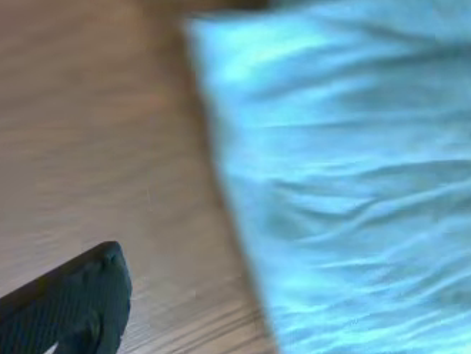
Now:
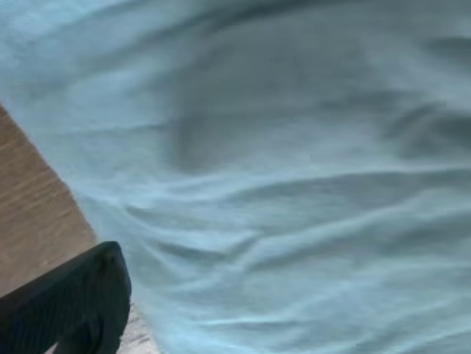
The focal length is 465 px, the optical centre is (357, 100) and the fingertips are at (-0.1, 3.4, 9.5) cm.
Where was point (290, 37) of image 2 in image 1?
[421, 76]
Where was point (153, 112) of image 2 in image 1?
[333, 115]
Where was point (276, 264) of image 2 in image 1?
[380, 221]
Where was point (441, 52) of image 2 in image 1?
out of view
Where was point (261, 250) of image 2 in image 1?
[372, 211]
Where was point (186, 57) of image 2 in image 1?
[360, 83]
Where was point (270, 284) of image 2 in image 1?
[373, 236]
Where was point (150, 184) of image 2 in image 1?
[312, 163]
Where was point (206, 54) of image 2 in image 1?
[372, 82]
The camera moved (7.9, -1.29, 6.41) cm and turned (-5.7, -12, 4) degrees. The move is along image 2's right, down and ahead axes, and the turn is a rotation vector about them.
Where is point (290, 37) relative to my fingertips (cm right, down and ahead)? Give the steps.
Match in image 1: (421, 76)
Lens distortion: small
Corrected for the turn = (421, 76) rotated by (5.7, 12, -4) degrees = (522, 18)
Disparity in x = 522 - 290 = 232 px
Pixels from centre = 522 - 357 = 165 px
Depth = (focal length * move right - pixels from centre * move ahead) / disparity = (465 * 7.9 - 165 * 6.41) / 232 = (3673.5 - 1057.65) / 232 = 2615.85 / 232 = 11.3 cm
Right of the camera = (x - centre x) * depth / focal length = (290 - 357) * 11.3 / 465 = -1.6 cm
Down from the camera = (y - centre y) * depth / focal length = (37 - 100) * 11.3 / 465 = -1.5 cm
Offset = (right, down, depth) - fingertips = (-1.6, -1.5, 11.3) - (-0.1, 3.4, 9.5) = (-1.5, -4.9, 1.8) cm
Between the fingers? no
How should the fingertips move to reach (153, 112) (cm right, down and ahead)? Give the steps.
Match in image 1: (333, 115)
Lens distortion: small
Corrected for the turn = (333, 115) rotated by (5.7, 12, -4) degrees = (431, 67)
Disparity in x = 431 - 153 = 278 px
Pixels from centre = 431 - 357 = 74 px
Depth = (focal length * move right - pixels from centre * move ahead) / disparity = (465 * 7.9 - 74 * 6.41) / 278 = (3673.5 - 474.34) / 278 = 3199.16 / 278 = 11.5 cm
Right of the camera = (x - centre x) * depth / focal length = (153 - 357) * 11.5 / 465 = -5.0 cm
Down from the camera = (y - centre y) * depth / focal length = (112 - 100) * 11.5 / 465 = 0.3 cm
Offset = (right, down, depth) - fingertips = (-5.0, 0.3, 11.5) - (-0.1, 3.4, 9.5) = (-4.9, -3.1, 2.0) cm
Between the fingers? no
